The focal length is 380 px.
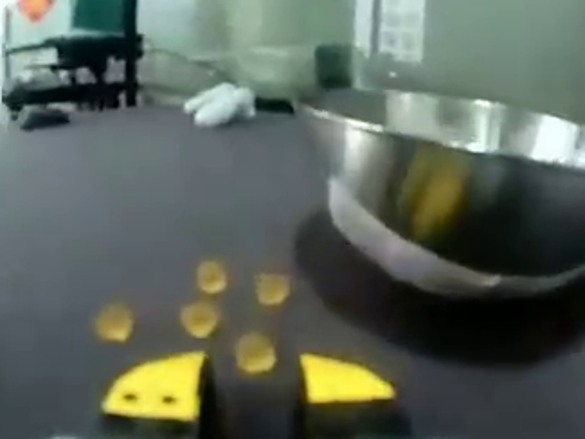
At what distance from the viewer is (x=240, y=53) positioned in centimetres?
99.4

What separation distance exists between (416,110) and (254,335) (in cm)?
19.4

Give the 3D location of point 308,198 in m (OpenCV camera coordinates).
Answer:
(0.013, -0.017, 0.305)

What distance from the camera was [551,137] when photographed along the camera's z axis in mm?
211

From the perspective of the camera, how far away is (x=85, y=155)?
0.380 meters

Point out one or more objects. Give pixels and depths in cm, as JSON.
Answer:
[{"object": "stainless steel bowl", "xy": [479, 189], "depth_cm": 10.4}]

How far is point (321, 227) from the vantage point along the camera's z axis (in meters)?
0.254

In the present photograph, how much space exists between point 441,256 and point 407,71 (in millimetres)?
588

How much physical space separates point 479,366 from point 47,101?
72.18 inches

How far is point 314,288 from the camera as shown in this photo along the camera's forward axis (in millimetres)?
189

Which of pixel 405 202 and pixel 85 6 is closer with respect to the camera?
pixel 405 202

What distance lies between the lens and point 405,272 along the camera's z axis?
6.08 inches

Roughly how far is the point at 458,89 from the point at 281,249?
0.494 meters

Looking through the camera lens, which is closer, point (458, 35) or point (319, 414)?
point (319, 414)

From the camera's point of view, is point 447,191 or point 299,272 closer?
point 447,191

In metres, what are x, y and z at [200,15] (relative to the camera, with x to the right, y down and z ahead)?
(-0.296, -0.680, 1.104)

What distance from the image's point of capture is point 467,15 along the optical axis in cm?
49.7

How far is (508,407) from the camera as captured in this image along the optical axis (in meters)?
0.116
